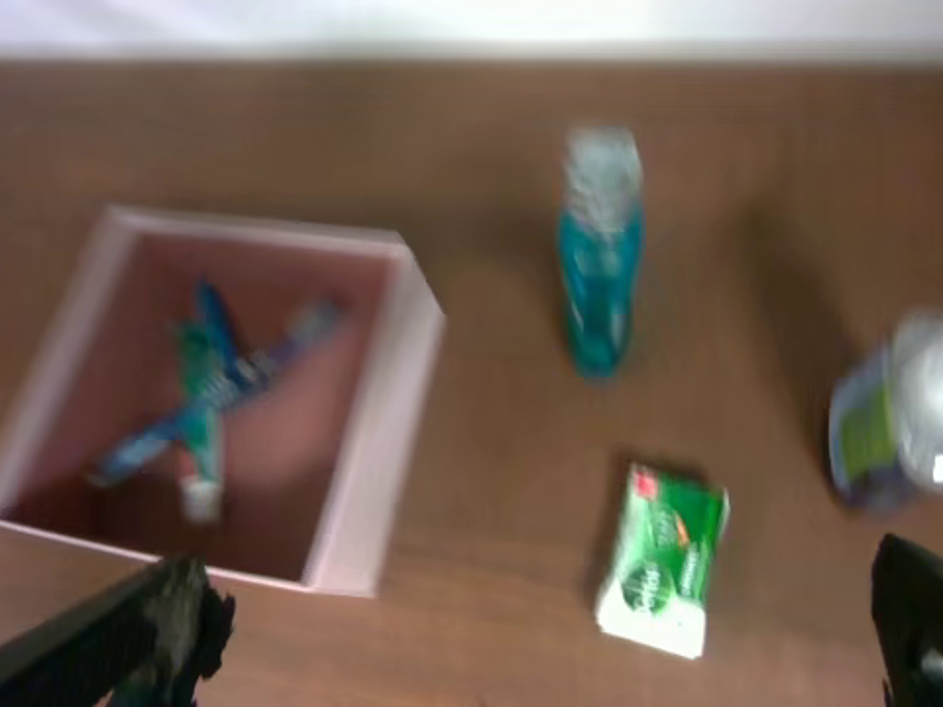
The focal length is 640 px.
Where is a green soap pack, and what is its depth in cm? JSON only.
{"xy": [674, 517], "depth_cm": 34.7}
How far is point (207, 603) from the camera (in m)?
0.09
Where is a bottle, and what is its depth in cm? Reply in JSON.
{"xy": [602, 218], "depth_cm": 28.1}
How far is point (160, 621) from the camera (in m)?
0.08
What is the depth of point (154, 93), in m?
0.57
